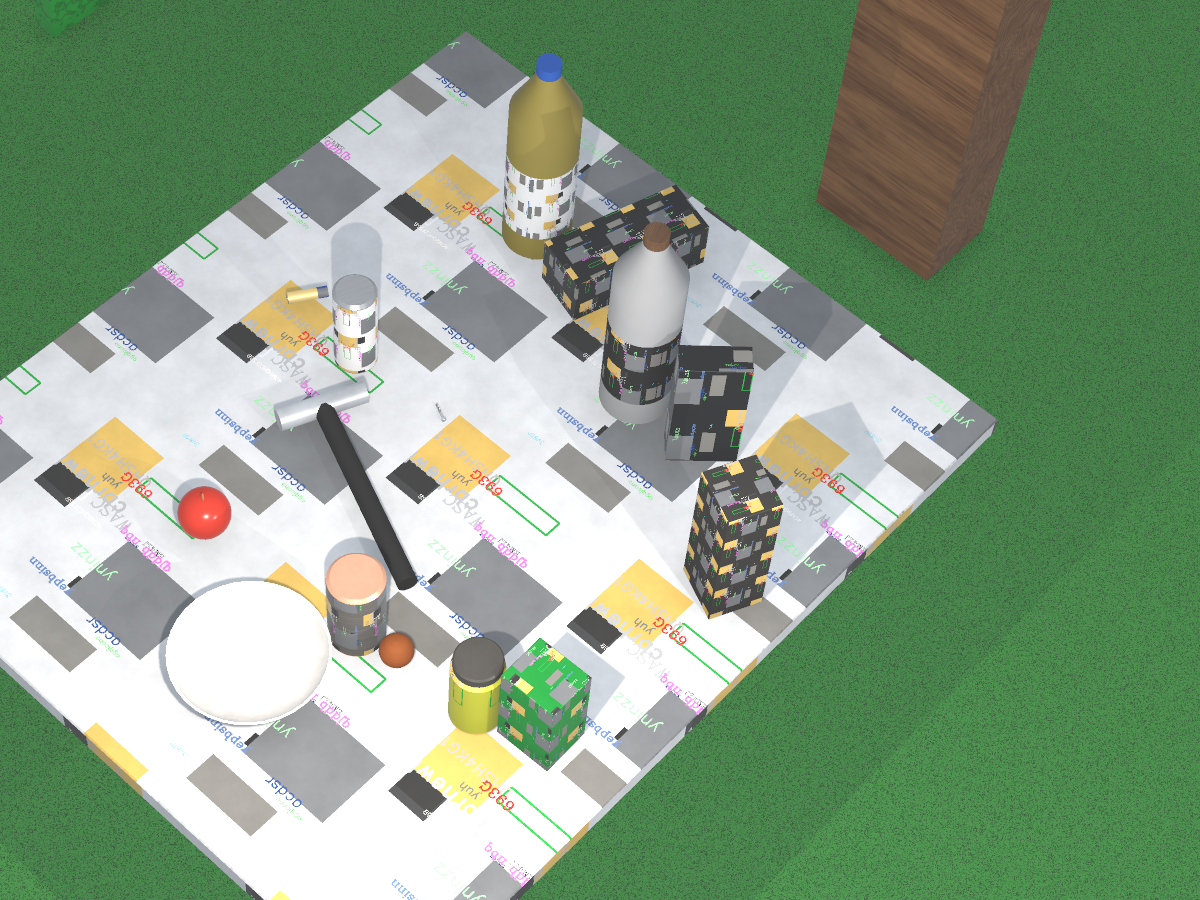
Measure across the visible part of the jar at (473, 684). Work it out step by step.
Real span ≈ 5.3 cm
Edge pixels: (449, 681), (499, 688)
Apparent span = sqrt((499 - 449)^2 + (688 - 681)^2) = 50 px
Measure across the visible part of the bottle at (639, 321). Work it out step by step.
Real span ≈ 8.6 cm
Edge pixels: (607, 317), (681, 328)
Apparent span = sqrt((681 - 607)^2 + (328 - 317)^2) = 75 px
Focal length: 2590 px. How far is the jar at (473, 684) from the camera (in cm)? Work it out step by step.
Depth = focal length * real span / apparent span = 2590 * 5.3 / 50 = 274.5 cm
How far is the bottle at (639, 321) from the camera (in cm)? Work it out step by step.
Depth = focal length * real span / apparent span = 2590 * 8.6 / 75 = 297.0 cm
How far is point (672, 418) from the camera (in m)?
2.997
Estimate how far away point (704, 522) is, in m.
2.858
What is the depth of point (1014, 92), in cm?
416.1
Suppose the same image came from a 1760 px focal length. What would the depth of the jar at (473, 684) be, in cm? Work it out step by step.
Depth = focal length * real span / apparent span = 1760 * 5.3 / 50 = 186.6 cm
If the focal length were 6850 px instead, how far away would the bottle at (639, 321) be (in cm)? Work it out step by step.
Depth = focal length * real span / apparent span = 6850 * 8.6 / 75 = 785.5 cm
